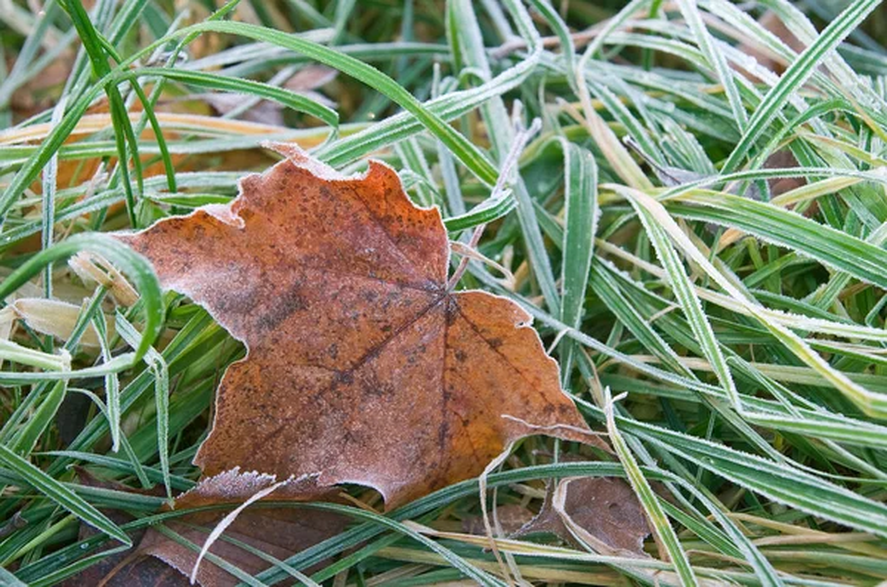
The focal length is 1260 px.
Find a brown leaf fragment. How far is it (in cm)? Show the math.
Location: (355, 336)
Endpoints: (164, 221), (586, 438)
Size in the image = sqrt((586 - 164)^2 + (438 - 221)^2) = 475 px
Actual size ≈ 8.3 cm
Distance from the camera = focal length * actual size / size in the image = 1260 * 8.3 / 475 = 22.0 cm
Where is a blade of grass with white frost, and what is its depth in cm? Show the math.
Location: (577, 240)
Endpoints: (568, 376), (580, 148)
Size in the image = sqrt((580 - 568)^2 + (376 - 148)^2) = 228 px
Actual size ≈ 4.6 cm
Distance from the camera = focal length * actual size / size in the image = 1260 * 4.6 / 228 = 25.4 cm
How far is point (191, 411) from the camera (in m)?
0.239
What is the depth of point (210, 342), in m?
0.238
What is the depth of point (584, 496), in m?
0.230
